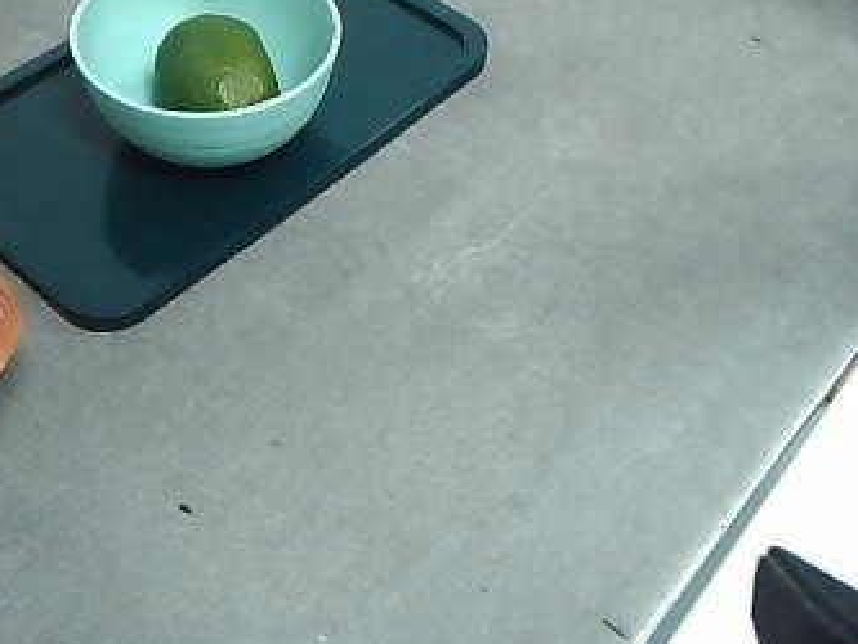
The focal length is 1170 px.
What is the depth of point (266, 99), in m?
0.527
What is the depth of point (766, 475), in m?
0.447
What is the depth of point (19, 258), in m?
0.505
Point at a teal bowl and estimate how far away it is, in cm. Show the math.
Location: (127, 14)
Edge pixels: (73, 57), (333, 57)
Span in pixels = 333 − 73 = 260 px
Real span ≈ 11.6 cm
Distance from the camera = focal length × real span ÷ span in pixels = 1170 × 11.6 ÷ 260 = 52.2 cm
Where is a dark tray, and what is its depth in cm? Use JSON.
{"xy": [109, 227], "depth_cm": 51.8}
